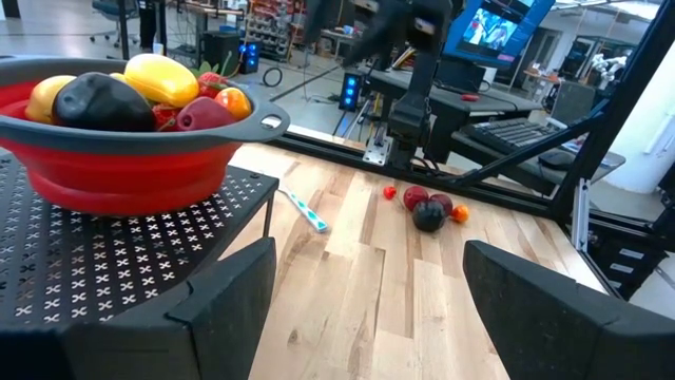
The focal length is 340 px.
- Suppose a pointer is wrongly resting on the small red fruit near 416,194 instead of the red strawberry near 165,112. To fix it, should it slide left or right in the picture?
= left
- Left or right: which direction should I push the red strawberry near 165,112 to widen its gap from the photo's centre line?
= left
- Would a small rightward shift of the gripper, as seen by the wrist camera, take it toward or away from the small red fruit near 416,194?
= toward
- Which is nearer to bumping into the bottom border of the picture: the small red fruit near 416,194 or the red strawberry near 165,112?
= the small red fruit
